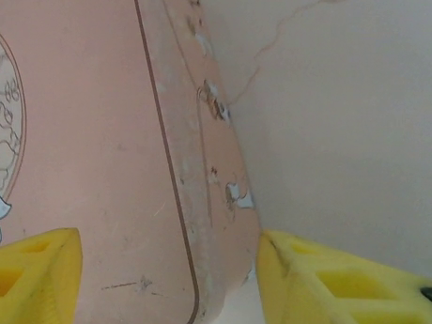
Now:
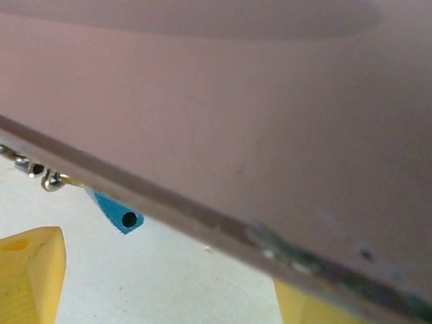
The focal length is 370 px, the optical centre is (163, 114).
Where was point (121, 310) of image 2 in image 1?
out of view
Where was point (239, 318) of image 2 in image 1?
out of view
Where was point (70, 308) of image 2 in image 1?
out of view
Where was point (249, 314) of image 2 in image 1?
out of view
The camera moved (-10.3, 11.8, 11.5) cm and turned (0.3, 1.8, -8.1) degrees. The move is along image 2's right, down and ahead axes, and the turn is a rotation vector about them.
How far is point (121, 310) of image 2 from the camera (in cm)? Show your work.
Same point in image 1: out of view, so can't triangulate
Estimated depth ≈ 12.2 cm
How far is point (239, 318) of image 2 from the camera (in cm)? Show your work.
Same point in image 1: out of view, so can't triangulate
Estimated depth ≈ 10.7 cm
